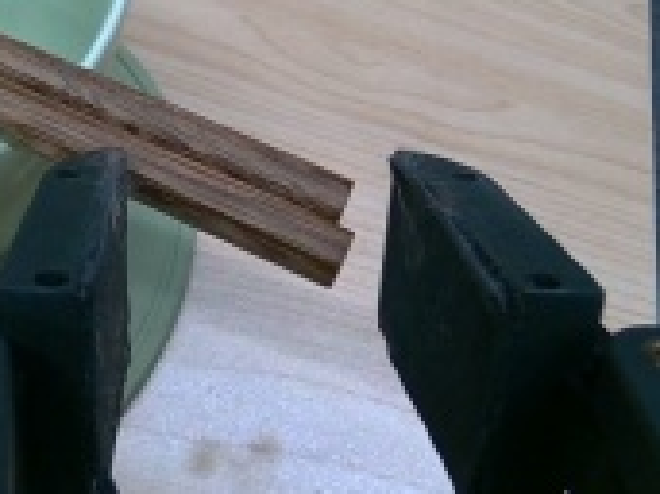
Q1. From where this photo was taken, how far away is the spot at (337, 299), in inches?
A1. 7.5 in

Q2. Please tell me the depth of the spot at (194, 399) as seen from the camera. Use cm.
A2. 16.8 cm

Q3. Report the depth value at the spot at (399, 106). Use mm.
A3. 228 mm

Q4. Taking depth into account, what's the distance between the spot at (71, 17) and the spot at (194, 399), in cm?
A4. 8.0 cm

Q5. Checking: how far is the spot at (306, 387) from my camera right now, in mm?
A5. 177 mm

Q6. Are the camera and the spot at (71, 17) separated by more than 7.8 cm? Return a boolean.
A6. true

